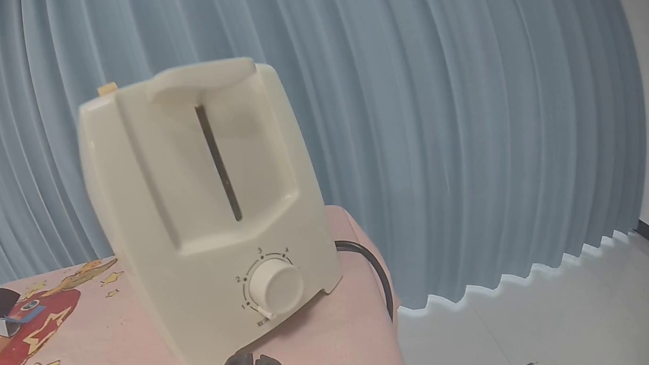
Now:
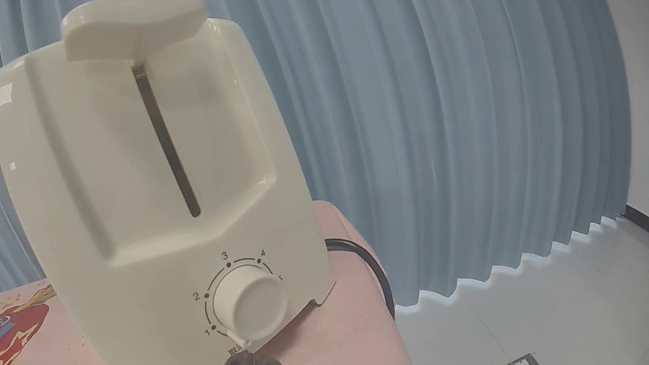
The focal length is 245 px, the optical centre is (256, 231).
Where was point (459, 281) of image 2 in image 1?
[468, 288]
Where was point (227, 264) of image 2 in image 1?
[261, 257]
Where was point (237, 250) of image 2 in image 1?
[268, 247]
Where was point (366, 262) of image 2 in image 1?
[370, 262]
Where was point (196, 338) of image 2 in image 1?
[234, 311]
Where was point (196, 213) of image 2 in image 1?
[239, 218]
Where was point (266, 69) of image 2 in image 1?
[287, 73]
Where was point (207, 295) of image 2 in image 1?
[246, 279]
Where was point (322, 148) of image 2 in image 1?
[339, 151]
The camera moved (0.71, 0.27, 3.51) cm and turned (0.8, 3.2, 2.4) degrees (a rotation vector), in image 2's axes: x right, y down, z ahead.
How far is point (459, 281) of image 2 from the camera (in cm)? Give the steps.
Match in image 1: (468, 288)
Lens distortion: too large to triangulate
Estimated depth ≈ 90.6 cm
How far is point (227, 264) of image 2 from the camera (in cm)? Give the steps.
Match in image 1: (261, 257)
Lens distortion: small
With the camera's turn undone = (261, 257) rotated by (-0.8, -3.2, -2.4) degrees = (248, 261)
Parallax in x = 248 - 227 = 21 px
Pixels from centre = 248 - 256 = -8 px
Depth = (focal length × move right - pixels from centre × move ahead) / parallax = (245 × 0.71 - (-8) × 3.51) / 21 = (173.95 - (-28.08)) / 21 = 202.03 / 21 = 9.6 cm
